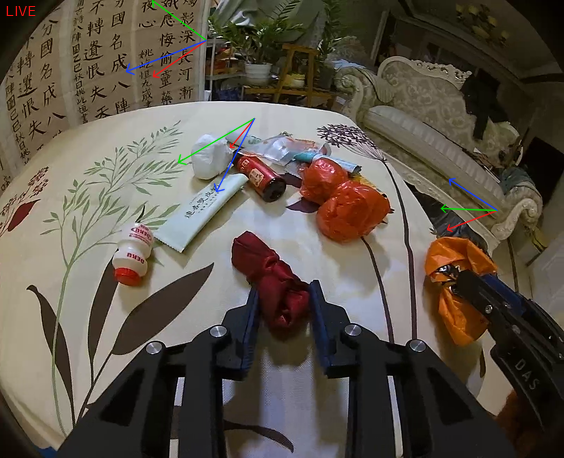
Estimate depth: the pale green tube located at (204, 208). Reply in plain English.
The distance between the camera and the pale green tube located at (204, 208) comes out to 158 mm.
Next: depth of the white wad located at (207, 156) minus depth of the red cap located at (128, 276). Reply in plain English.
The front-to-back separation from the red cap located at (128, 276) back to the white wad located at (207, 156) is 68 mm.
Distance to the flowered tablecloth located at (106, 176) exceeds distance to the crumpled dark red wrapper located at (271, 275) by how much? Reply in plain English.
The depth gap between the crumpled dark red wrapper located at (271, 275) and the farther flowered tablecloth located at (106, 176) is 64 mm.
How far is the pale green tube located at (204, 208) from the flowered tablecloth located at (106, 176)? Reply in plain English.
Measured point to point, the pale green tube located at (204, 208) and the flowered tablecloth located at (106, 176) are 159 mm apart.
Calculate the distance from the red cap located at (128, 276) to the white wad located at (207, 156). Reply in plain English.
From the red cap located at (128, 276) to the white wad located at (207, 156) it is 122 mm.
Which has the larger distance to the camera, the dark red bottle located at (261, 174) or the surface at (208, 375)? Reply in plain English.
Given the dark red bottle located at (261, 174) and the surface at (208, 375), the farther one from the lens is the dark red bottle located at (261, 174).
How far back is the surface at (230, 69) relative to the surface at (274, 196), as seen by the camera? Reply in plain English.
Depth-wise, the surface at (230, 69) exceeds the surface at (274, 196) by 844 mm.
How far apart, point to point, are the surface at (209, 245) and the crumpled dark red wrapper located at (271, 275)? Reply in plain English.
Straight-line distance, the surface at (209, 245) to the crumpled dark red wrapper located at (271, 275): 59 mm.
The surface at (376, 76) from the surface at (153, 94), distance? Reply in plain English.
In the real scene, the surface at (376, 76) and the surface at (153, 94) are separated by 1681 mm, point to point.
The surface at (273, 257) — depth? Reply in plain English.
The camera is separated from the surface at (273, 257) by 127 mm.
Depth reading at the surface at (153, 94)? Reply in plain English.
The camera is separated from the surface at (153, 94) by 663 mm.
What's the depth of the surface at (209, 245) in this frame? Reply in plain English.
In this image, the depth of the surface at (209, 245) is roughly 151 mm.
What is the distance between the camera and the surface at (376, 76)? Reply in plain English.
The surface at (376, 76) lies at roughly 1334 mm from the camera.
